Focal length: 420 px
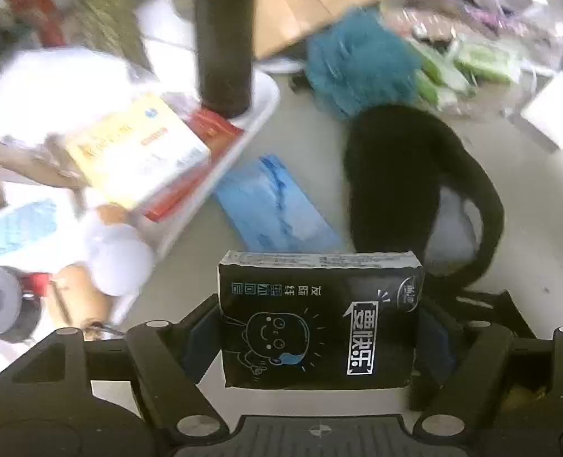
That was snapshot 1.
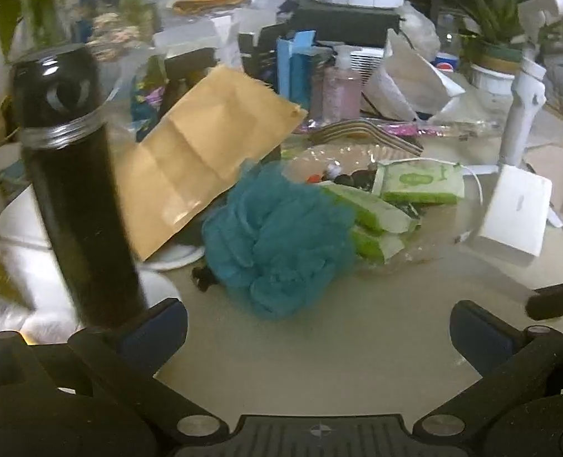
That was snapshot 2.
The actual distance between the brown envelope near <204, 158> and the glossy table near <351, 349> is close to 21.9 centimetres.
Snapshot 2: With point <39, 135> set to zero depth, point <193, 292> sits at 17.1 centimetres.
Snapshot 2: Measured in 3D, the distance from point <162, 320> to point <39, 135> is 16.4 centimetres.
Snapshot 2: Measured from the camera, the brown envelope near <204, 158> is 38.4 centimetres away.
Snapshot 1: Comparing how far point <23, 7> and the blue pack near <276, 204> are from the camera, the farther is point <23, 7>.
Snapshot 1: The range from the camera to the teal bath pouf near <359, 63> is 41.0 centimetres.
